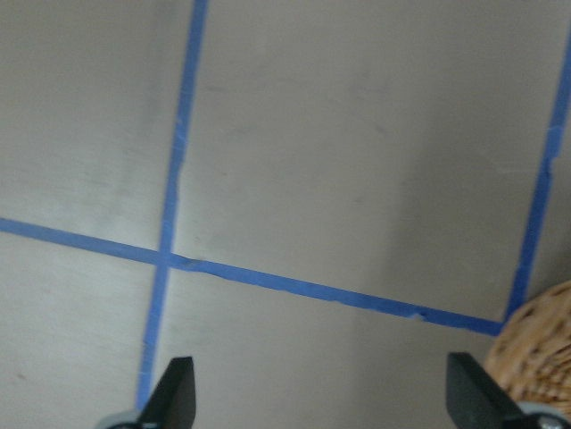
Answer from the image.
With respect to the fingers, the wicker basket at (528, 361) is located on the right.
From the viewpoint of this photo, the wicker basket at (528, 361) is 20.4 centimetres away.
